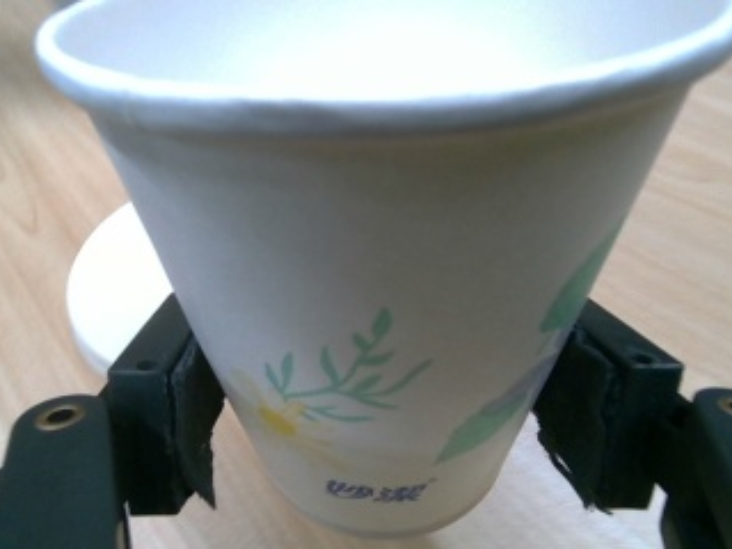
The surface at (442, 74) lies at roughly 9.3 cm from the camera.
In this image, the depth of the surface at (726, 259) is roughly 19.8 cm.
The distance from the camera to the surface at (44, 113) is 26.8 cm.
